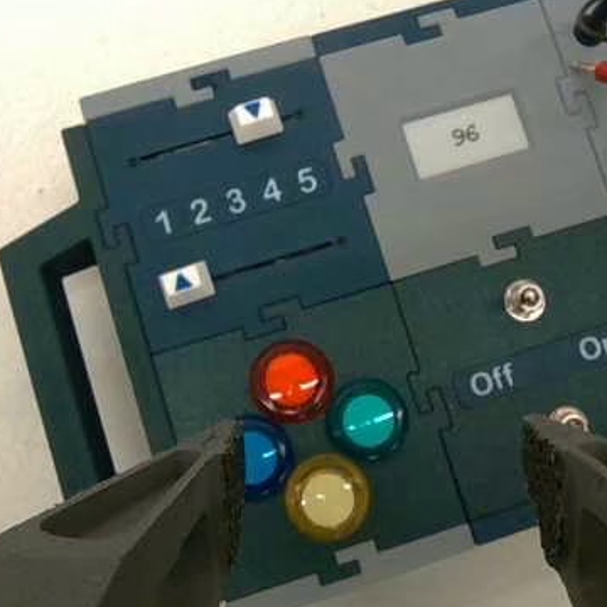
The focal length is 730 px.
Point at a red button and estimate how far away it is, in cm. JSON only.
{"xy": [292, 375], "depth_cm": 28.2}
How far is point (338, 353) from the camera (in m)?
0.292
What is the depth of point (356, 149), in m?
0.302
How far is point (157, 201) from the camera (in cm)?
29.4
